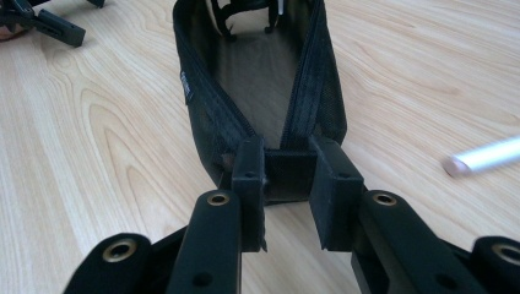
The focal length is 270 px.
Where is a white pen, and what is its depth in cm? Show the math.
Position in the image: (497, 154)
Edges: (479, 147), (486, 169)
Apparent span = sqrt((486 - 479)^2 + (169 - 147)^2) = 23 px
True span ≈ 1.4 cm
Distance from the camera = focal length * true span / apparent span = 270 * 1.4 / 23 = 16.4 cm
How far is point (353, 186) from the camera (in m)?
0.075
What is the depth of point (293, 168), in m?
0.095
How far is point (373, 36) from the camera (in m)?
0.256
